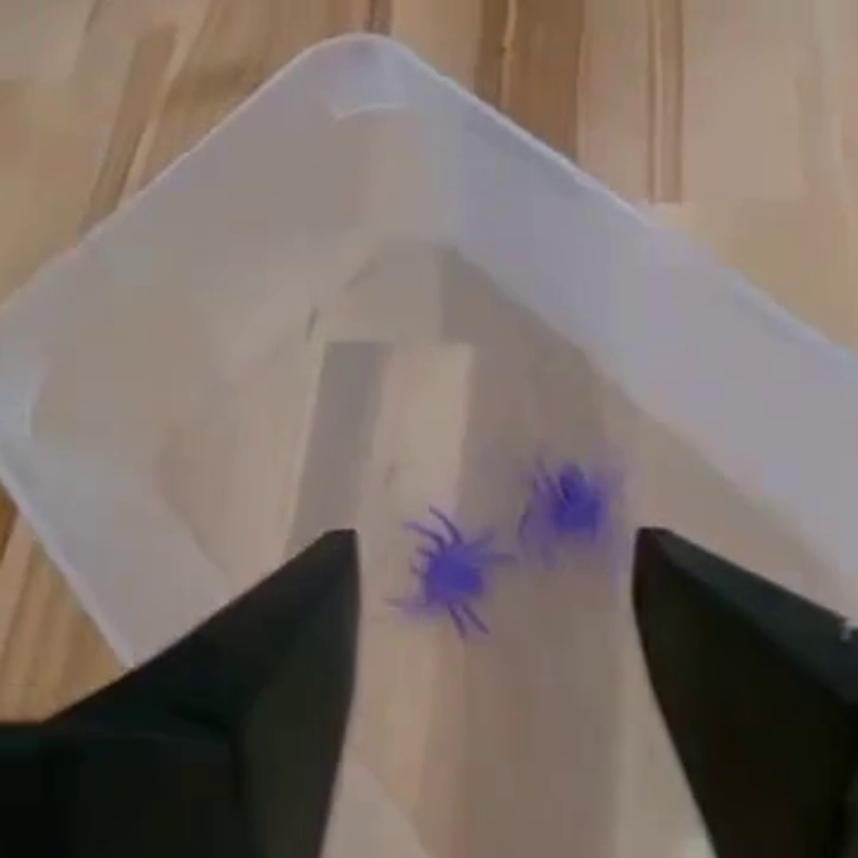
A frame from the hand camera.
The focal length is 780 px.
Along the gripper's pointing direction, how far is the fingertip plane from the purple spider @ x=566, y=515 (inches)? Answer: 3 in
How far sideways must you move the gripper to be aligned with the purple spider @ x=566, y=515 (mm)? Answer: right 22 mm
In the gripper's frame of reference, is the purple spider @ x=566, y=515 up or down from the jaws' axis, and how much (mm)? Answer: down 33 mm
